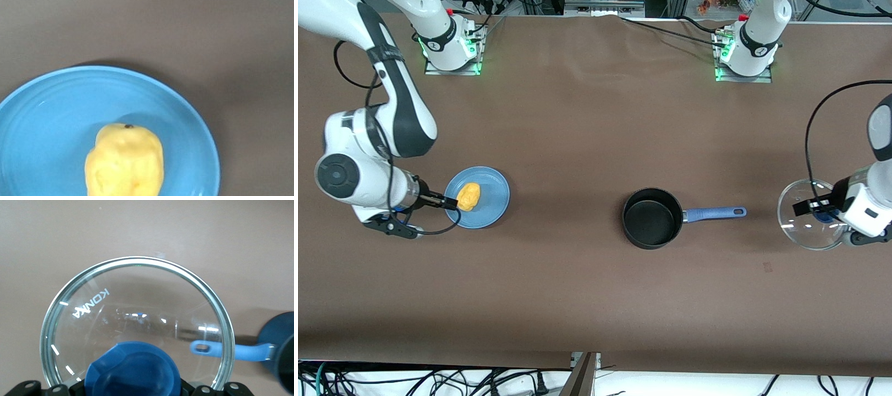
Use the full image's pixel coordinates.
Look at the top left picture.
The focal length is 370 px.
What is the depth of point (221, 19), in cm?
28.6
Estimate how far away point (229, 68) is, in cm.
29.8
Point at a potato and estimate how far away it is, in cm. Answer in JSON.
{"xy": [125, 178], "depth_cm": 26.5}
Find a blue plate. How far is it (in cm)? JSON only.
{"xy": [15, 142], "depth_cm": 30.1}
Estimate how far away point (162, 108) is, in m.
0.295
